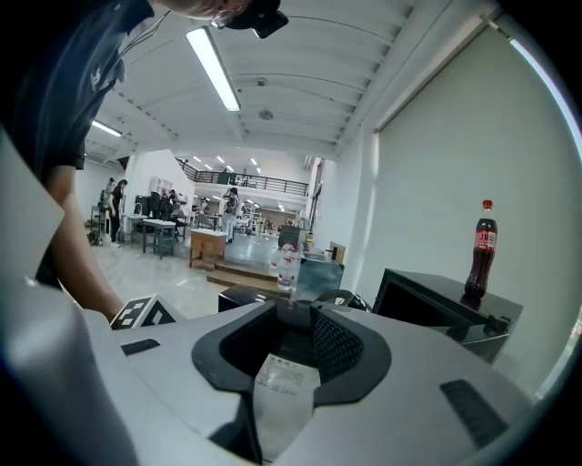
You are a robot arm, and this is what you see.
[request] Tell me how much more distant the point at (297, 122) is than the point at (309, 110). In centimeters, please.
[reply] 33 centimetres
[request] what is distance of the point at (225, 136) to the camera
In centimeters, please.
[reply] 248 centimetres
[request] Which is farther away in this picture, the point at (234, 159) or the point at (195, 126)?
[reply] The point at (234, 159)
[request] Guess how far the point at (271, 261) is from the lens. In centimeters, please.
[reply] 230 centimetres
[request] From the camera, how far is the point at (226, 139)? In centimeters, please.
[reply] 249 centimetres
